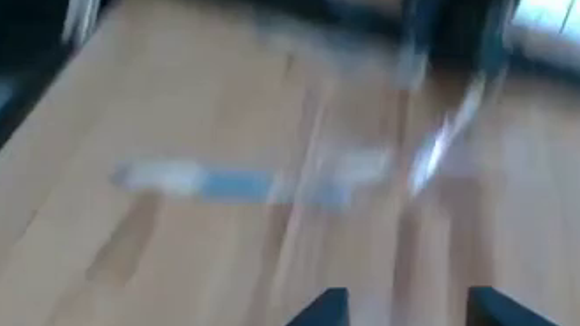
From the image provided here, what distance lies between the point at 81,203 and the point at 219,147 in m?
0.120

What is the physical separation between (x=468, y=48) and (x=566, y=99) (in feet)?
0.451

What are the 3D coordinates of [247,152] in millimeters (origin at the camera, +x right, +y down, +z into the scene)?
(-35, -8, 502)

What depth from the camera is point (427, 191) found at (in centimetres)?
50.2

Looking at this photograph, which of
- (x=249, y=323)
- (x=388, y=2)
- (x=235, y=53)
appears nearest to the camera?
(x=249, y=323)

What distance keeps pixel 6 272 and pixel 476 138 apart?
1.387 ft

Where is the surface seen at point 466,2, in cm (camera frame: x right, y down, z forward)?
(18.6, -16.9, 59.4)

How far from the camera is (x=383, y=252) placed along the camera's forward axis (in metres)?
0.448

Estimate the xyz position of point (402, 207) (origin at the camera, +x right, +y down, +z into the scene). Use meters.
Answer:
(0.098, 0.038, 0.484)

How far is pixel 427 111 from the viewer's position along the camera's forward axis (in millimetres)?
579

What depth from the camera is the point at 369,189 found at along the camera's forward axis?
493 millimetres

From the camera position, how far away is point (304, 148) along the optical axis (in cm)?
51.6

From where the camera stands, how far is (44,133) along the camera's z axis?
0.485 m

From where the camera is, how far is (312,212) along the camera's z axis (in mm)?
467

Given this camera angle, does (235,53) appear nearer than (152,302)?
No

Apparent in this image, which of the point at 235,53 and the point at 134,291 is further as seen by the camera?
the point at 235,53

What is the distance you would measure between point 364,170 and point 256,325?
0.181 metres

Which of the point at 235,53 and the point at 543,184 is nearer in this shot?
the point at 543,184

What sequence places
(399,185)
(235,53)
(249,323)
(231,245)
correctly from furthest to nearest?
(235,53)
(399,185)
(231,245)
(249,323)

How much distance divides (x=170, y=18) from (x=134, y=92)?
0.122 m

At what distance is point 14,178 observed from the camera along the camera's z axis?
44.9 centimetres

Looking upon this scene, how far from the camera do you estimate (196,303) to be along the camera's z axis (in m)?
0.396

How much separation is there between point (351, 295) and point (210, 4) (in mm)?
377
